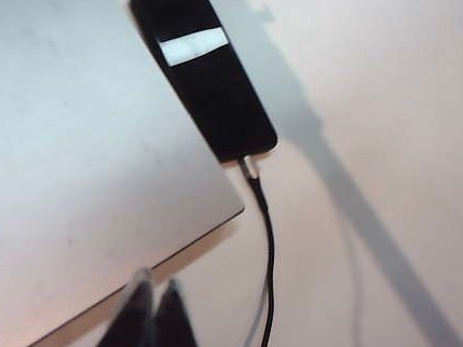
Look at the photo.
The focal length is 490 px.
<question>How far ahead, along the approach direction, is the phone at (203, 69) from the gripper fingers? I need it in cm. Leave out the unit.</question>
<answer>29.5</answer>
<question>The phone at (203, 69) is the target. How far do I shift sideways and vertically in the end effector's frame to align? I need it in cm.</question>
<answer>right 0.5, down 8.9</answer>
